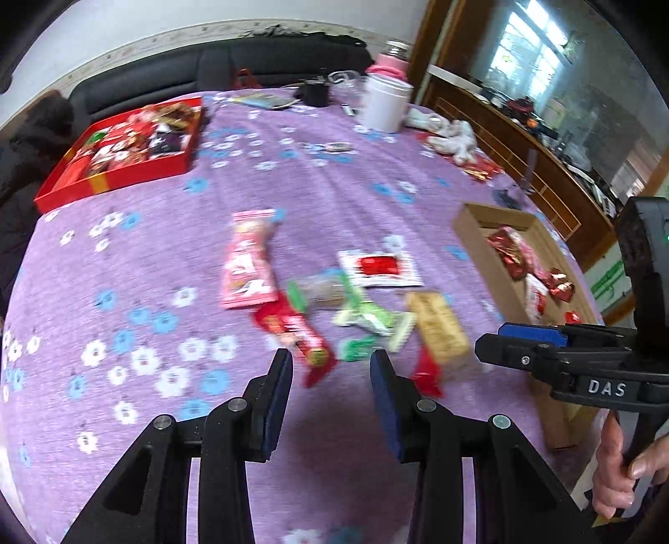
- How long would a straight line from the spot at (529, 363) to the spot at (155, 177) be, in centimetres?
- 40.3 centimetres
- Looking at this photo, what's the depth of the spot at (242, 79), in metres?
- 0.863 metres
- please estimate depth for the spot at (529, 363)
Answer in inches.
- 4.3 inches
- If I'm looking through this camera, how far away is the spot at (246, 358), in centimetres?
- 17.0 centimetres
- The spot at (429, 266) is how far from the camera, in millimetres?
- 246 millimetres
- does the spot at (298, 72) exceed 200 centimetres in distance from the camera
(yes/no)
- No
